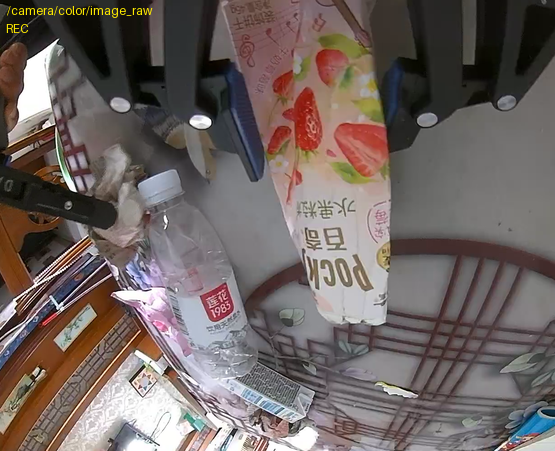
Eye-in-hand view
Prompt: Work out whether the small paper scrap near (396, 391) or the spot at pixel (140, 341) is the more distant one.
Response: spot at pixel (140, 341)

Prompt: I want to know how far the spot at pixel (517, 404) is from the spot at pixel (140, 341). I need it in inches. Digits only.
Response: 116.7

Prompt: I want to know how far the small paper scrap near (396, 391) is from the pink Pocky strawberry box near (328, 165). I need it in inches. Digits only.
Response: 9.9

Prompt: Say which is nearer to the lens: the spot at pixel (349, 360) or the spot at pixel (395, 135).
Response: spot at pixel (395, 135)

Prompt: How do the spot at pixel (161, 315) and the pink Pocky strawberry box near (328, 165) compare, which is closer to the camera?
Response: pink Pocky strawberry box near (328, 165)

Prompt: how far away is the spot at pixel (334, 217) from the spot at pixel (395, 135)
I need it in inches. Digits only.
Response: 1.5

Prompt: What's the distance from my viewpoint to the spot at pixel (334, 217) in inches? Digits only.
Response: 4.0

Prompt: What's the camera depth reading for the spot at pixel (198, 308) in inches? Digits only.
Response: 7.5

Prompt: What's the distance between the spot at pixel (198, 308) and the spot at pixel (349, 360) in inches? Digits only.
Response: 5.7

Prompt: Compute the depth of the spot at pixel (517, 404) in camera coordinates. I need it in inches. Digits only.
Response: 6.4

